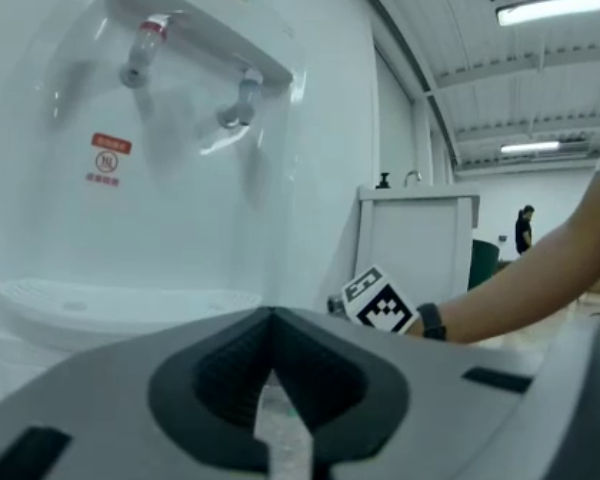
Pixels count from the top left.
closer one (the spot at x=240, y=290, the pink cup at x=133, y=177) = not in the image
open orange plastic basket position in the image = not in the image
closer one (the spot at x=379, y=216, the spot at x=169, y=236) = the spot at x=169, y=236
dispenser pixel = x=149, y=193
